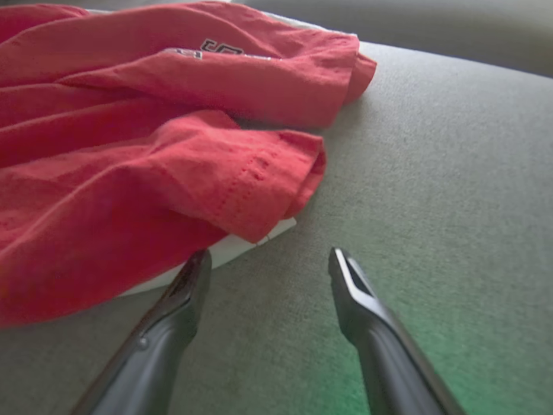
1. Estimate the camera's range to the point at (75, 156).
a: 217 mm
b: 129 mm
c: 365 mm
b: 129 mm
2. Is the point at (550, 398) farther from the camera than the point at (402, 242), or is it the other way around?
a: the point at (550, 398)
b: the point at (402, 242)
b: the point at (402, 242)
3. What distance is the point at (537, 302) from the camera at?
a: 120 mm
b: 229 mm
a: 120 mm
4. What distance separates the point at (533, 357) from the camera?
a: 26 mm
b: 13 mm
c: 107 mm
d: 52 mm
c: 107 mm
